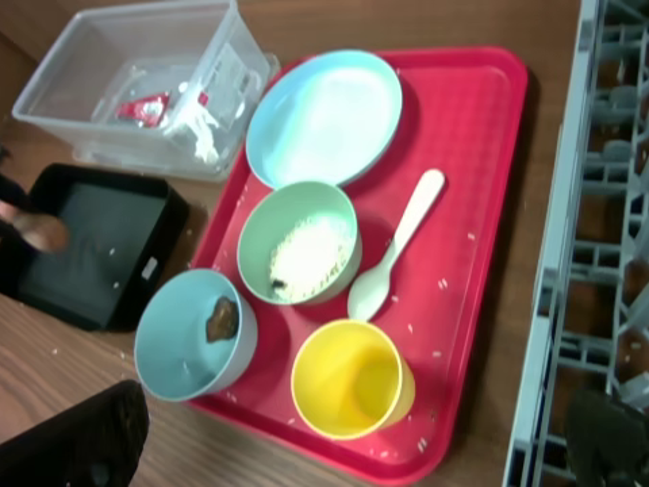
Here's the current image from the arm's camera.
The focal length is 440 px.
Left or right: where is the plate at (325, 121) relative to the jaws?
left
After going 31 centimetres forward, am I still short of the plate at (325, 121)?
Yes
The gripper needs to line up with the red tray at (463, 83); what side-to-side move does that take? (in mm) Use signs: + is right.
+107
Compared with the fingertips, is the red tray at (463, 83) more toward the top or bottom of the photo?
Top
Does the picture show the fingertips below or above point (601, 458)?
Above
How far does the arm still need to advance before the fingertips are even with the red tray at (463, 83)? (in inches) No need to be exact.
16
